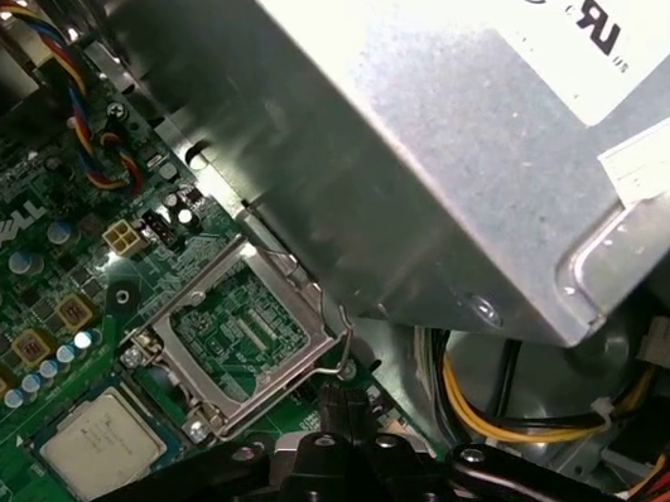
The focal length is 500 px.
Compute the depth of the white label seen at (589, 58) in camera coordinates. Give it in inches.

2.3

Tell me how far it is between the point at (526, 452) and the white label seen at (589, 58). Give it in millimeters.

189

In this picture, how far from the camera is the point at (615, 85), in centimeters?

5.8

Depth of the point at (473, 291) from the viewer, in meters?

0.066

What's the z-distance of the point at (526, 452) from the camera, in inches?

8.1

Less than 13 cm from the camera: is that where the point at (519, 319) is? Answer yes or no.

Yes.

